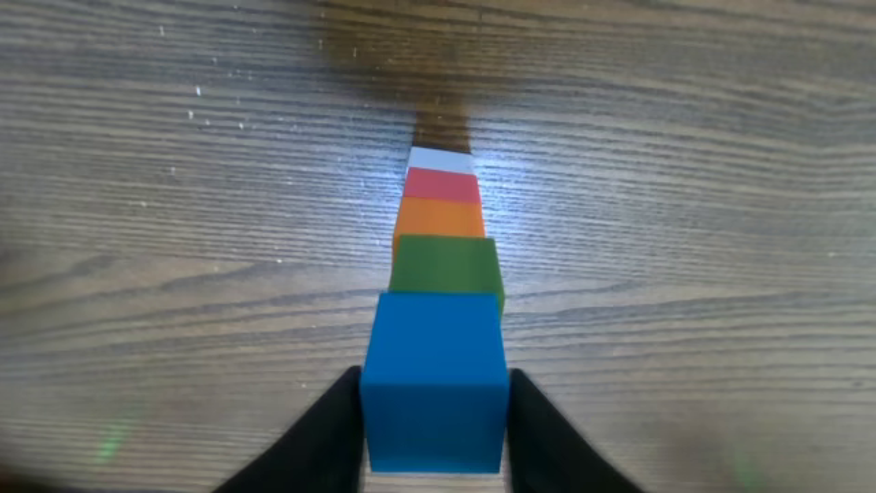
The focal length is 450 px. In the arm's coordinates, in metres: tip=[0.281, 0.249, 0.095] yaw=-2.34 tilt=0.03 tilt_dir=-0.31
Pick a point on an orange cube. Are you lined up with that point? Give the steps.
Orange cube: pixel (430, 217)
Spot straight below the gripper: (437, 388)
Gap right in the picture ≈ -0.005 m
Gap up in the picture ≈ 0.022 m
Picture right, in the arm's axes = (cos(yaw), sin(yaw)) = (cos(-2.34), sin(-2.34)) = (-0.696, -0.718)
Picture up, in the arm's axes = (-sin(yaw), cos(yaw)) = (0.718, -0.696)
Move = gap right * picture right + gap up * picture up = -0.005 * (-0.696, -0.718) + 0.022 * (0.718, -0.696) = (0.019, -0.012) m
New position = tip + move = (0.281, 0.249) + (0.019, -0.012) = (0.300, 0.237) m
Length of the move = sqrt(0.019^2 + (-0.012)^2) = 0.022 m
Lined up (within 0.02 m)? 0.022 >= 0.02, so no
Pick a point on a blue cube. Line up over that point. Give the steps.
Blue cube: pixel (433, 385)
Spot straight below the gripper: (437, 388)
Gap right in the picture ≈ 0.000 m
Gap up in the picture ≈ 0.016 m
Picture right, in the arm's axes = (cos(yaw), sin(yaw)) = (cos(-2.34), sin(-2.34)) = (-0.696, -0.718)
Picture up, in the arm's axes = (-sin(yaw), cos(yaw)) = (0.718, -0.696)
Move = gap right * picture right + gap up * picture up = 0.000 * (-0.696, -0.718) + 0.016 * (0.718, -0.696) = (0.011, -0.011) m
New position = tip + move = (0.281, 0.249) + (0.011, -0.011) = (0.292, 0.238) m
Length of the move = sqrt(0.011^2 + (-0.011)^2) = 0.016 m
Lined up already (within 0.02 m)? 0.016 < 0.02, so yes
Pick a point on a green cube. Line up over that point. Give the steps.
Green cube: pixel (445, 264)
Spot straight below the gripper: (437, 388)
Gap right in the picture ≈ 0.000 m
Gap up in the picture ≈ 0.021 m
Picture right, in the arm's axes = (cos(yaw), sin(yaw)) = (cos(-2.34), sin(-2.34)) = (-0.696, -0.718)
Picture up, in the arm's axes = (-sin(yaw), cos(yaw)) = (0.718, -0.696)
Move = gap right * picture right + gap up * picture up = 0.000 * (-0.696, -0.718) + 0.021 * (0.718, -0.696) = (0.015, -0.015) m
New position = tip + move = (0.281, 0.249) + (0.015, -0.015) = (0.296, 0.234) m
Length of the move = sqrt(0.015^2 + (-0.015)^2) = 0.021 m
Lined up already (within 0.02 m)? 0.021 >= 0.02, so no
